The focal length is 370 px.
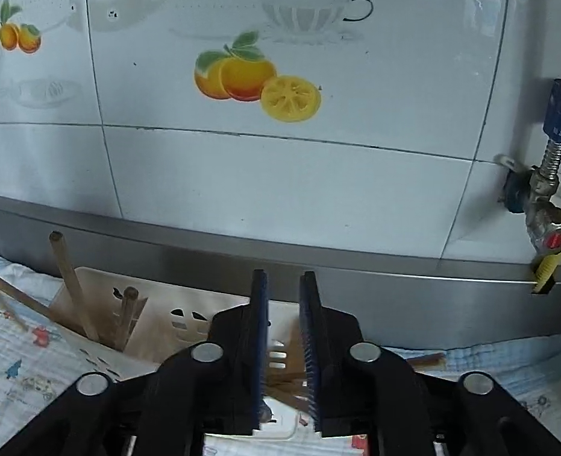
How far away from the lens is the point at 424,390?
0.231 ft

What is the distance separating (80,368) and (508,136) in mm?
472

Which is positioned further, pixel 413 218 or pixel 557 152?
pixel 413 218

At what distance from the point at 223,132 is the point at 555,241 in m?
0.279

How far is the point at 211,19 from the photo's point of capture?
0.237m

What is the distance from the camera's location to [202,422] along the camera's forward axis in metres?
0.063

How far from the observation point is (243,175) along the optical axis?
318mm

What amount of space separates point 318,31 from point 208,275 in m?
0.246

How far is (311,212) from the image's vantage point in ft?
1.083

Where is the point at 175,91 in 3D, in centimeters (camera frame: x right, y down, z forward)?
(-8.5, -10.9, 27.7)

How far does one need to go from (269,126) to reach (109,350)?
8.07 inches

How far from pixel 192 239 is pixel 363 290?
6.77 inches

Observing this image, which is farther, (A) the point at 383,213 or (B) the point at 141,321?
(A) the point at 383,213

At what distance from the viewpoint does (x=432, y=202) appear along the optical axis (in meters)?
0.304

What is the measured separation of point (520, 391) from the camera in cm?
32.4

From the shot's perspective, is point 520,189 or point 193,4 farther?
point 520,189

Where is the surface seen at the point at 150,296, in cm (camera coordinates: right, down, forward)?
(-10.2, 5.5, 27.8)

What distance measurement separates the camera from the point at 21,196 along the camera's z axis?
0.386 metres

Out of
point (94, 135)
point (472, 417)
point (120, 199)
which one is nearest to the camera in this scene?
point (472, 417)

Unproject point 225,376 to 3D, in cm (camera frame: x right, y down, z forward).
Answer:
(-1.1, 3.1, 7.3)

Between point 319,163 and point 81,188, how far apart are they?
25.5cm

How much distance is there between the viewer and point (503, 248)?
32.2cm

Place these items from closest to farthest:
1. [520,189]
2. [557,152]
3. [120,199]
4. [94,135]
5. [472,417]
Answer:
[472,417] < [557,152] < [520,189] < [94,135] < [120,199]
